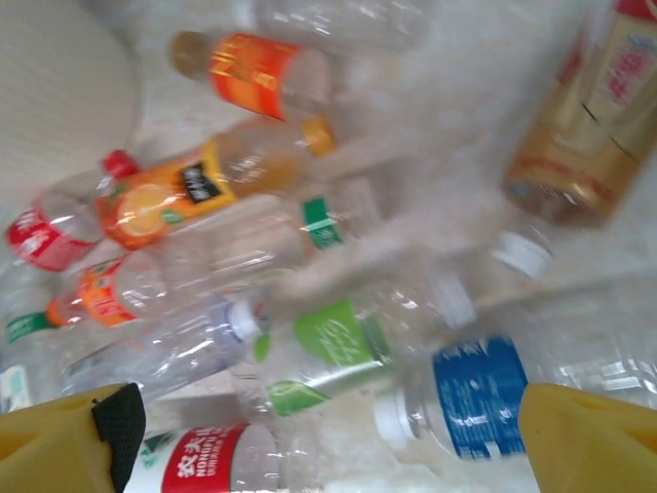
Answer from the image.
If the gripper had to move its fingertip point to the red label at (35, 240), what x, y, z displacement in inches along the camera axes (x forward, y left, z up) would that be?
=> (10.1, 10.1, 1.7)
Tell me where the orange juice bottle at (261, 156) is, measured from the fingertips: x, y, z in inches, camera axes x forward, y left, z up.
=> (8.1, 2.0, 4.1)
